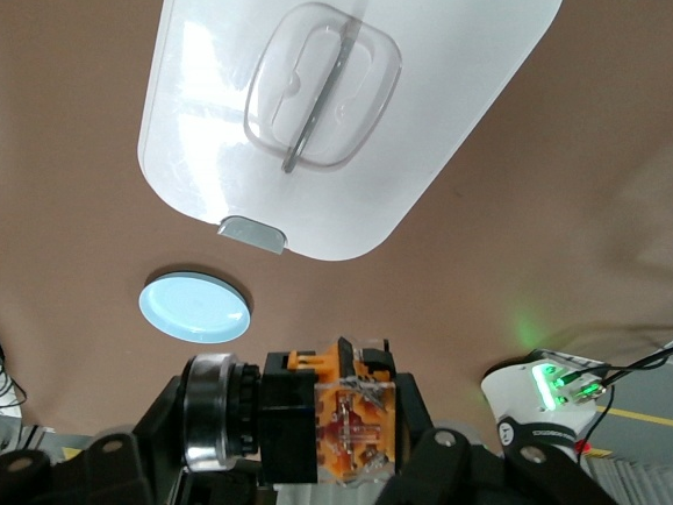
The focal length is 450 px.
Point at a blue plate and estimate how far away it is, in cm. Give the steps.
Pixel: (191, 306)
Endpoints: (140, 307), (246, 307)
Size in pixels = 246 - 140 = 106 px
True size: about 18.4 cm
Depth = focal length * true size / size in pixels = 450 * 18.4 / 106 = 78.1 cm
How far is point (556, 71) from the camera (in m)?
0.467
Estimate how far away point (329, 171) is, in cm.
37.6
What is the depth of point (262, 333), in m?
0.823
